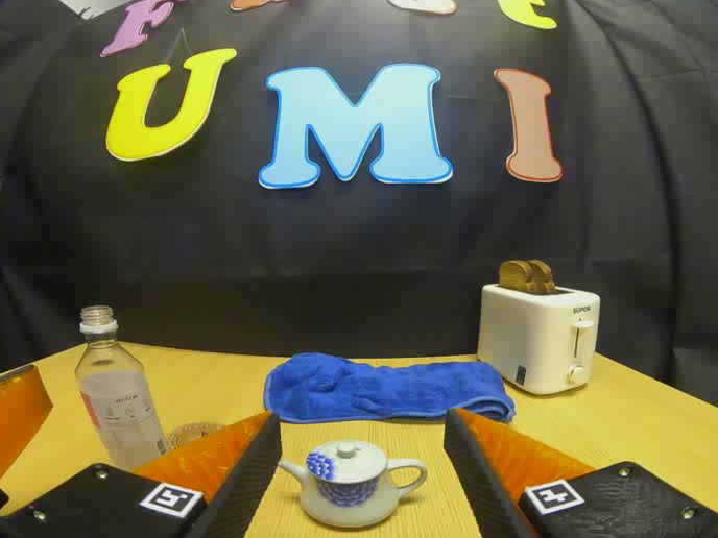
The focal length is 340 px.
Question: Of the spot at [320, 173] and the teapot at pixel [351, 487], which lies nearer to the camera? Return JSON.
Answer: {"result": "teapot at pixel [351, 487]"}

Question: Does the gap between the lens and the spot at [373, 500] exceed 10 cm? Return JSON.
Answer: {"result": true}

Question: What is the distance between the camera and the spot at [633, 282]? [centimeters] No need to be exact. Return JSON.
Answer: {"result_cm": 55}

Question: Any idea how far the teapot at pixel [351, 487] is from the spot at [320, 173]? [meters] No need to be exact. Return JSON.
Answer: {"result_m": 0.56}

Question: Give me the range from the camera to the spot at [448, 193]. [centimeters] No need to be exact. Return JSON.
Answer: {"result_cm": 61}

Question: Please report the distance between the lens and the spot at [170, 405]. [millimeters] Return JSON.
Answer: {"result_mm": 370}

